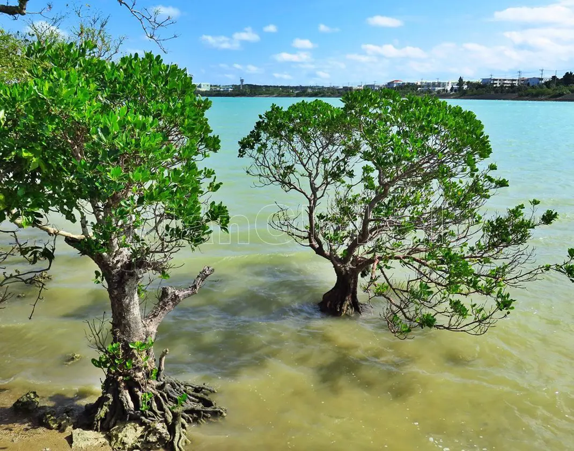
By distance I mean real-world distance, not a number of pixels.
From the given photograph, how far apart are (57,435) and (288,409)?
131 inches

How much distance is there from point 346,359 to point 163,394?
382 cm

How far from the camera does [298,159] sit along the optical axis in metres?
9.38

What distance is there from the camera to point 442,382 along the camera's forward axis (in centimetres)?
790

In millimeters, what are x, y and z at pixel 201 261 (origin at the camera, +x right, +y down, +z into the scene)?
(-2752, 1155, 14008)

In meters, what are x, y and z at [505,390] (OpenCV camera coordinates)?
(3.91, 2.95, 7.76)

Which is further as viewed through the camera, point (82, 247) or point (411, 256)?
point (411, 256)

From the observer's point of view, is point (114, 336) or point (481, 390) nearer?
point (114, 336)

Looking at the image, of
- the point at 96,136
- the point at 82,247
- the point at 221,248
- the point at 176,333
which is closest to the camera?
the point at 96,136

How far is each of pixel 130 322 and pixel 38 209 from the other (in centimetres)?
219

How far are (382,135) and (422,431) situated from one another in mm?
4591

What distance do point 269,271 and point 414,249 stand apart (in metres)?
5.71

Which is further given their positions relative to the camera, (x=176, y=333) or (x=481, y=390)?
(x=176, y=333)

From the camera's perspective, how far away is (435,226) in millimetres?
8594

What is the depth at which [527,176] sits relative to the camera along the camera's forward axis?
2733 centimetres

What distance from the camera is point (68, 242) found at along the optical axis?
509 cm

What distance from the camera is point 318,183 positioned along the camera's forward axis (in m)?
21.8

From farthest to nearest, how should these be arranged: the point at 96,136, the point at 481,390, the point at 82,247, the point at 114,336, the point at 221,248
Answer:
1. the point at 221,248
2. the point at 481,390
3. the point at 114,336
4. the point at 82,247
5. the point at 96,136

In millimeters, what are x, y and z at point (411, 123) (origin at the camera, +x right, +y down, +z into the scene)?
(2013, -1648, 7016)

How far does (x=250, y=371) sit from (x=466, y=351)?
4.52 metres

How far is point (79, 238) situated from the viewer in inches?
196

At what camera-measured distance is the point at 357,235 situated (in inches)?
370

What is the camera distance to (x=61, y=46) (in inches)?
198
